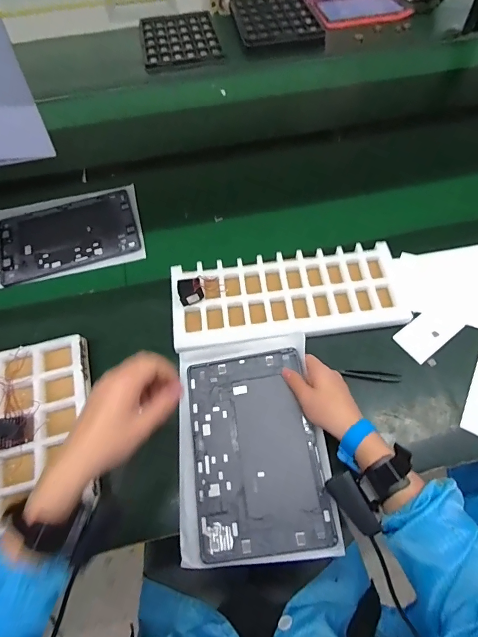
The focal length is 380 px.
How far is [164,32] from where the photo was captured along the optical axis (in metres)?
1.12

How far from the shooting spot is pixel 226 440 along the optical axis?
0.52m

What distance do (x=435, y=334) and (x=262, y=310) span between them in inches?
10.94

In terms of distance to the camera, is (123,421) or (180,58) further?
(180,58)

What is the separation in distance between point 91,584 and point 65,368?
0.81 m

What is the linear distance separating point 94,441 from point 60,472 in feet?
0.13

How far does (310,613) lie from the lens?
50.7 centimetres

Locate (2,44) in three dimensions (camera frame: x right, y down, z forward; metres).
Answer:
(-0.343, -0.398, 0.544)

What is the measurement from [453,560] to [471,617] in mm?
41

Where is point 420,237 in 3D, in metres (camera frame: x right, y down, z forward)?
(0.327, -0.146, 0.674)

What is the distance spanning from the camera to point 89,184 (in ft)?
2.58

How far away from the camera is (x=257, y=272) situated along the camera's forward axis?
0.64 meters

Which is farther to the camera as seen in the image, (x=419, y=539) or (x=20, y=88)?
(x=20, y=88)

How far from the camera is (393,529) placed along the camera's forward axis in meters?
0.39

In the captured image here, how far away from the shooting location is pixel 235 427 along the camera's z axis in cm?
52.4

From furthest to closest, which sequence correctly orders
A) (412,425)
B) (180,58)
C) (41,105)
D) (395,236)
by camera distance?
(180,58)
(41,105)
(395,236)
(412,425)

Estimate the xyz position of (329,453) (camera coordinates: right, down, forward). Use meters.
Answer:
(0.118, 0.176, 0.489)

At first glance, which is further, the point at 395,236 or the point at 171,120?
the point at 171,120

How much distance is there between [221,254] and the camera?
65.1cm

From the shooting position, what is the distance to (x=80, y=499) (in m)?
0.36

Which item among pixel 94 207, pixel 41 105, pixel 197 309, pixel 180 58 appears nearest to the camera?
pixel 197 309

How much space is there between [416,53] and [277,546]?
1.26m

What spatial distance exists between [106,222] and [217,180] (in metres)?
0.24
